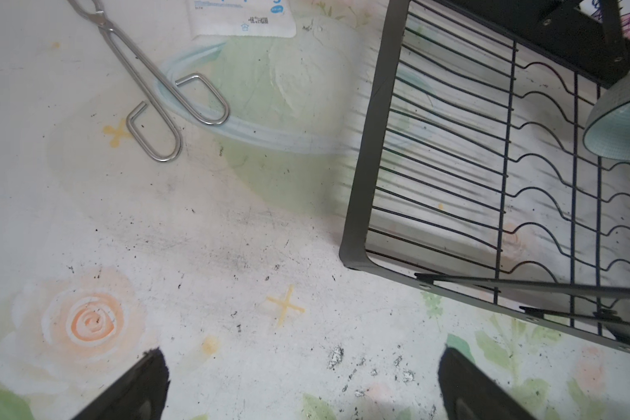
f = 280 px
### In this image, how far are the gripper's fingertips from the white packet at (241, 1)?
Approximately 28.8 cm

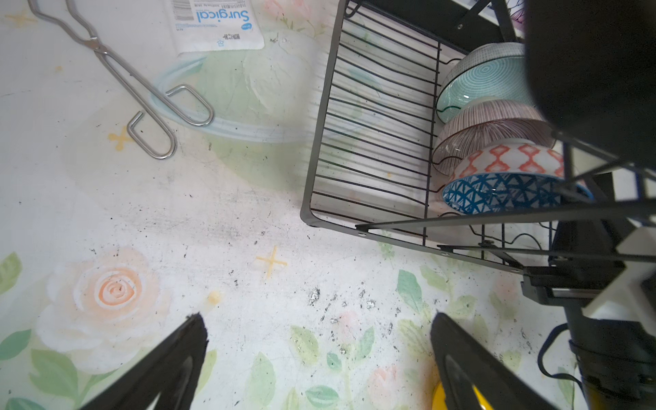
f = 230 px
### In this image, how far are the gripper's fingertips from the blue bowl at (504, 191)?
Approximately 20.1 cm

